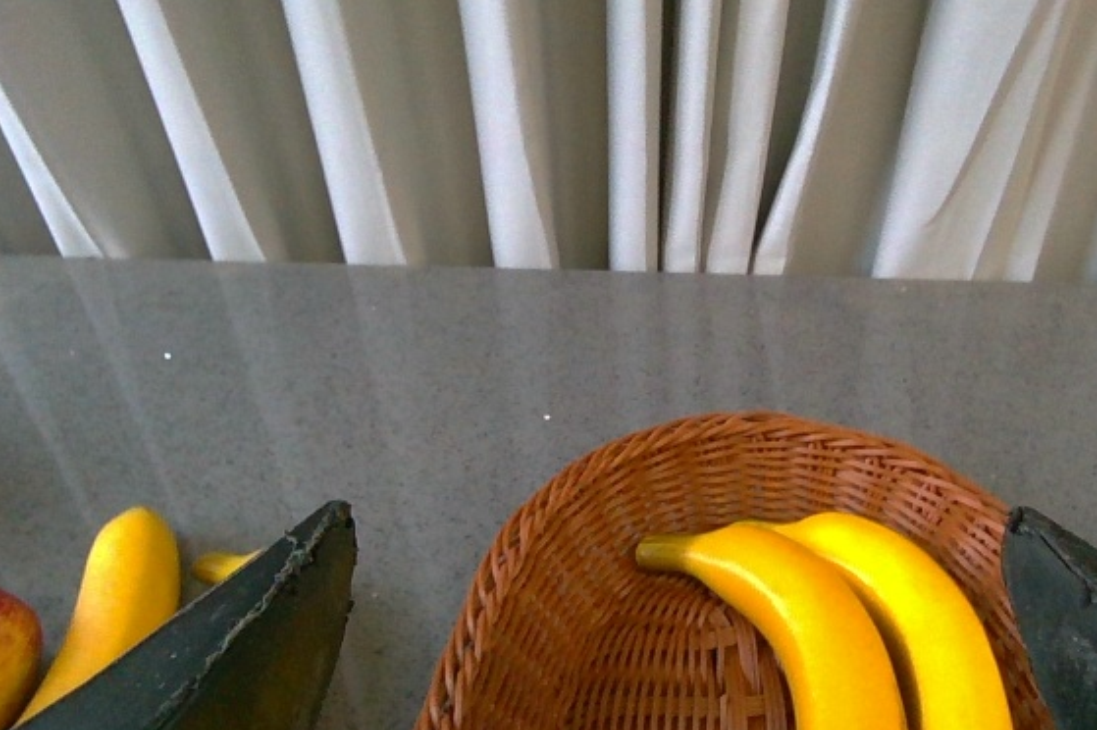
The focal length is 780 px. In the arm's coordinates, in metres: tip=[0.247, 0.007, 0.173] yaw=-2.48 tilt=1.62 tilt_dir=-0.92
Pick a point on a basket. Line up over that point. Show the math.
Basket: pixel (599, 685)
Going straight down, the gripper lands: below the image
Gap right in the image ≈ -0.021 m
Gap up in the image ≈ 0.149 m
Image right, in the arm's axes = (cos(yaw), sin(yaw)) = (cos(-2.48), sin(-2.48)) = (-0.789, -0.614)
Image up, in the arm's axes = (-sin(yaw), cos(yaw)) = (0.614, -0.789)
Move = gap right × image right + gap up × image up = -0.021 × (-0.789, -0.614) + 0.149 × (0.614, -0.789) = (0.108, -0.105) m
Goal = tip + move = (0.247, 0.007) + (0.108, -0.105) = (0.355, -0.098) m
Distance to move = √(0.108² + (-0.105)²) = 0.151 m
Lined up to begin with (within 0.02 m)? 0.151 ≥ 0.02, so no
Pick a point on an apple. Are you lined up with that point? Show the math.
Apple: pixel (18, 626)
Going straight down, the gripper lands: below the image
Gap right in the image ≈ -0.254 m
Gap up in the image ≈ 0.149 m
Image right, in the arm's axes = (cos(yaw), sin(yaw)) = (cos(-2.48), sin(-2.48)) = (-0.789, -0.614)
Image up, in the arm's axes = (-sin(yaw), cos(yaw)) = (0.614, -0.789)
Move = gap right × image right + gap up × image up = -0.254 × (-0.789, -0.614) + 0.149 × (0.614, -0.789) = (0.292, 0.038) m
Goal = tip + move = (0.247, 0.007) + (0.292, 0.038) = (0.539, 0.045) m
Distance to move = √(0.292² + 0.038²) = 0.294 m
Lined up (within 0.02 m)? 0.294 ≥ 0.02, so no
